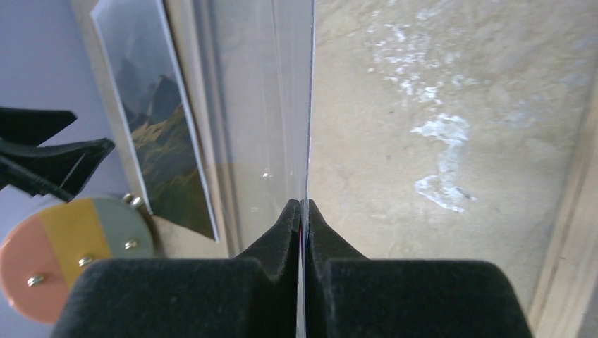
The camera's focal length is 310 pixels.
(1) Which is more close to camera, pixel (x=483, y=32) or pixel (x=259, y=34)?
Solution: pixel (x=483, y=32)
(2) Which is more close to camera, pixel (x=339, y=229) or pixel (x=245, y=182)?
Solution: pixel (x=339, y=229)
(3) Which is more close to camera, pixel (x=215, y=253) or pixel (x=500, y=244)?
Solution: pixel (x=500, y=244)
(4) What's the distance from my viewpoint to pixel (x=522, y=148)? (in cm) Just the number.
Solution: 15.4
(5) Measure how far pixel (x=339, y=229) and pixel (x=500, y=244) are from each other. (in cm) Just the number.
Solution: 12.1
